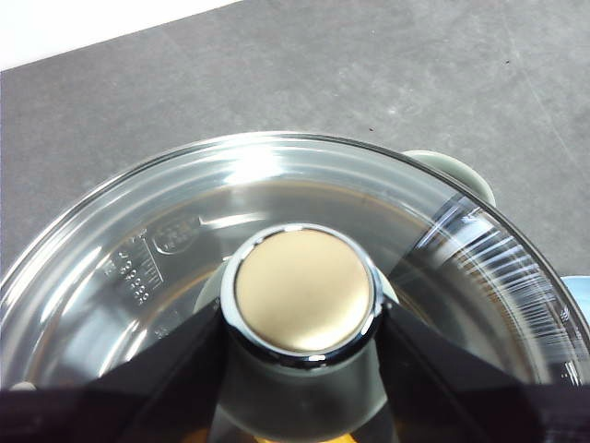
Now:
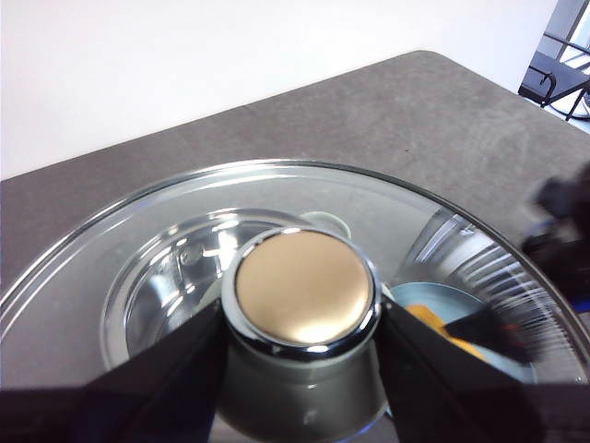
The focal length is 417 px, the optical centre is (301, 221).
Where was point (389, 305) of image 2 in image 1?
on the gripper
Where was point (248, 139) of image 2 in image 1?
[270, 43]
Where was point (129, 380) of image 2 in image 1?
on the gripper
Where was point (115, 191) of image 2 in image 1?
[70, 119]
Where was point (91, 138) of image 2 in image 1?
[36, 39]
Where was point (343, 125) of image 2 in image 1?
[409, 25]
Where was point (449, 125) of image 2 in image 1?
[563, 28]
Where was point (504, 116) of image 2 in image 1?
out of view
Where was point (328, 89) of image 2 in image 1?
out of view
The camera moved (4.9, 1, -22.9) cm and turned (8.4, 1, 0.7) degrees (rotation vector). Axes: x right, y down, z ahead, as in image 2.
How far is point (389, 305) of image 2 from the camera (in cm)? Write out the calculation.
Match in image 1: it moves with the camera, so can't triangulate
Depth ≈ 11.8 cm
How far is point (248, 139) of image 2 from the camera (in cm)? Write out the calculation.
Match in image 1: (270, 43)
Lens distortion: small
Without the rotation = (270, 43) rotated by (-8.4, -1, -0.7) degrees = (263, 112)
Disparity in y = 112 − 139 = -27 px
Pixels from centre = 112 − 221 = -109 px
Depth = (focal length × move down − pixels from centre × move ahead) / disparity = (417 × 1 − (-109) × (-22.9)) / (-27) = (417 − 2496.1) / (-27) = -2079.1 / (-27) = 77.0 cm
